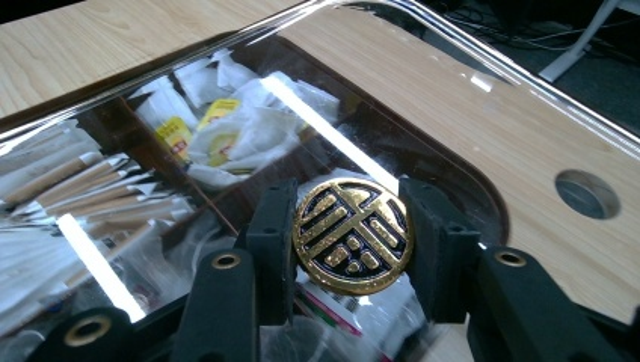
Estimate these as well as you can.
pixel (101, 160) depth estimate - 215 mm
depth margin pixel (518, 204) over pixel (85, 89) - 36 mm
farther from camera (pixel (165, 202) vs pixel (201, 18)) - pixel (201, 18)
